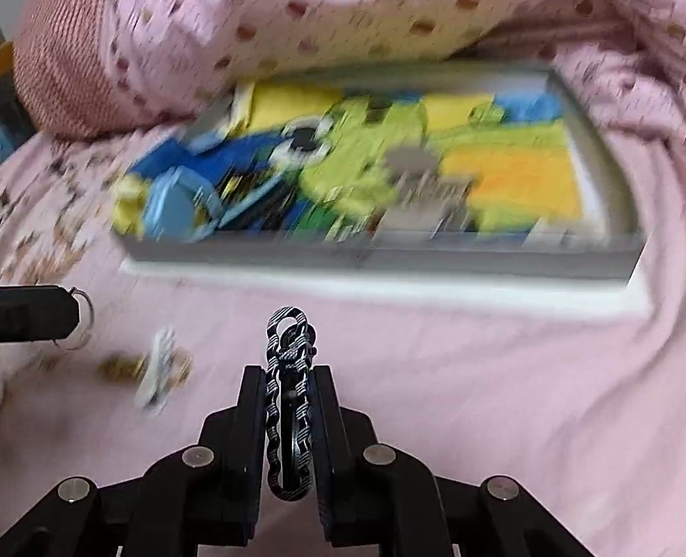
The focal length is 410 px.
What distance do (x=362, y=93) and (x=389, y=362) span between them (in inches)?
11.98

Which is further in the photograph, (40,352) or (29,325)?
(40,352)

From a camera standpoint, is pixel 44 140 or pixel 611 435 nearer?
pixel 611 435

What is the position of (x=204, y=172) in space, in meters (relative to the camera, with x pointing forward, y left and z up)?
(0.348, 0.126, 0.098)

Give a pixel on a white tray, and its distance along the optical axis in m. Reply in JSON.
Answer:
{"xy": [358, 255], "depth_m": 0.220}

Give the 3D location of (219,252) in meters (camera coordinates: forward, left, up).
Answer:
(0.243, 0.076, 0.016)

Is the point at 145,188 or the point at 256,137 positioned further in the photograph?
the point at 256,137

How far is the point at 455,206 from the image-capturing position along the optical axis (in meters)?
0.202

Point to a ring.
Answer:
(85, 314)

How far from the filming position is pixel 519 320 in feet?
0.640

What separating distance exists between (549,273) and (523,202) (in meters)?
0.071

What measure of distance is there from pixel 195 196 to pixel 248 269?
7.6 centimetres

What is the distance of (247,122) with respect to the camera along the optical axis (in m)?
0.390

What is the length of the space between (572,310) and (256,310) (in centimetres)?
17.7

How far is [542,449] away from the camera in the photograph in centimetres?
14.7

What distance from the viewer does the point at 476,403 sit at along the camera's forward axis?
0.553ft

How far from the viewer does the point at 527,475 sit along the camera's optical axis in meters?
0.141

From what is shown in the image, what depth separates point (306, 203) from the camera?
29.0 cm

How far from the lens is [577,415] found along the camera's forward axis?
0.501ft
